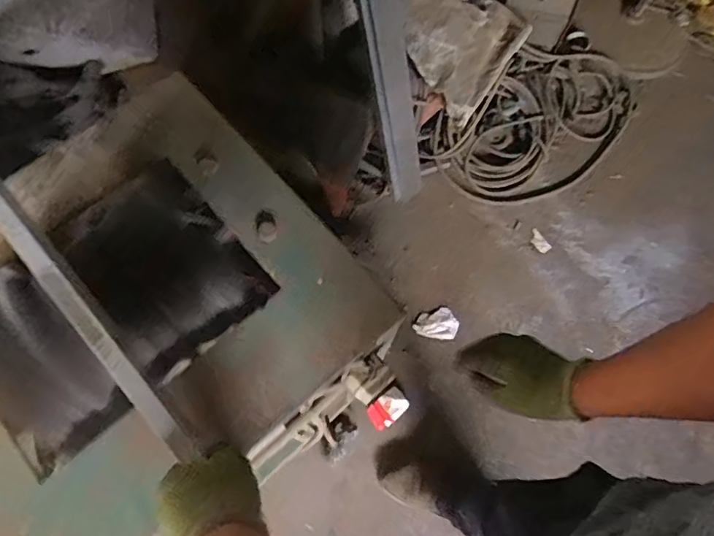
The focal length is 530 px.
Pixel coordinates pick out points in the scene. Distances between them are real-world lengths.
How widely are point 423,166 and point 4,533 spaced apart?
4.170 feet

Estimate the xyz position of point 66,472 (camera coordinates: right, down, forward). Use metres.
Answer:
(-0.329, 0.231, 0.602)

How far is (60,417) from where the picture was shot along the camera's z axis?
616 millimetres

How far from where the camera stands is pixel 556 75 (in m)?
1.68

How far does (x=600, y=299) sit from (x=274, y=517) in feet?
3.37

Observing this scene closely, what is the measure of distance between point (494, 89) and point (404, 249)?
22.24 inches

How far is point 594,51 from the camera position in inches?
66.90

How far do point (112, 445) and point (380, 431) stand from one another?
80.8 centimetres

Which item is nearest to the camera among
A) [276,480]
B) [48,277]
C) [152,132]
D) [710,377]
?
[710,377]

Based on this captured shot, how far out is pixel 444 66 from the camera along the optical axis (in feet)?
4.39

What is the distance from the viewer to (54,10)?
1242mm

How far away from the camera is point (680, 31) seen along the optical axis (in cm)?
171.9

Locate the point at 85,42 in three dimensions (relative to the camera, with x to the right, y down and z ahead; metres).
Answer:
(-0.668, -0.555, 1.313)

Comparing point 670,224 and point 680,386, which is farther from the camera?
point 670,224

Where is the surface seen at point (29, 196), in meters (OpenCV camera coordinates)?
(-0.433, -0.094, 0.705)

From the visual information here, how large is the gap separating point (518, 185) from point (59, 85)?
1283mm

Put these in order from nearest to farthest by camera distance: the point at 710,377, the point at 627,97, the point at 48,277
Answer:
the point at 710,377 < the point at 48,277 < the point at 627,97

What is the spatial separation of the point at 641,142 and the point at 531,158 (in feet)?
1.35

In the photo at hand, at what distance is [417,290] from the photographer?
145.3 centimetres

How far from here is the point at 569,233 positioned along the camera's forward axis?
154.4cm

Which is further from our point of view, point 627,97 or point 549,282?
point 627,97

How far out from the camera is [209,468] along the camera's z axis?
48.4 cm

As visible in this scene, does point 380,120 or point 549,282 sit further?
point 549,282
